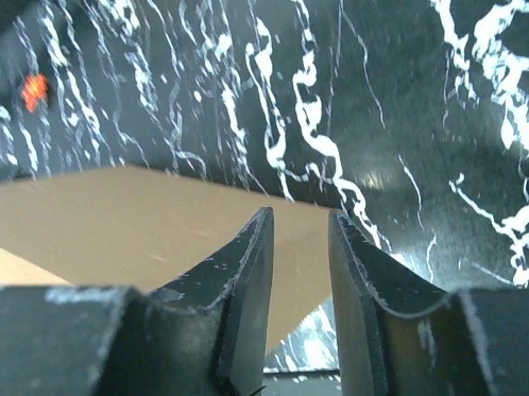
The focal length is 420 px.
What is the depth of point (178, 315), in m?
0.041
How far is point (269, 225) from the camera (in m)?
0.132
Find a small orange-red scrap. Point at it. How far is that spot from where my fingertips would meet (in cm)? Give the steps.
Where the fingertips would meet: at (299, 220), depth: about 14.9 cm
Small orange-red scrap: at (35, 92), depth: about 51.2 cm
Ahead = object depth - fingertip depth = 51.2 - 14.9 = 36.3 cm
Right of the fingertips: about -33.3 cm
Down from the fingertips: about -11.0 cm
Straight-line distance = sqrt(ahead^2 + right^2 + down^2) = sqrt(36.3^2 + (-33.3)^2 + (-11.0)^2) = 50.5 cm
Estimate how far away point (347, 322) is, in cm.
8.9
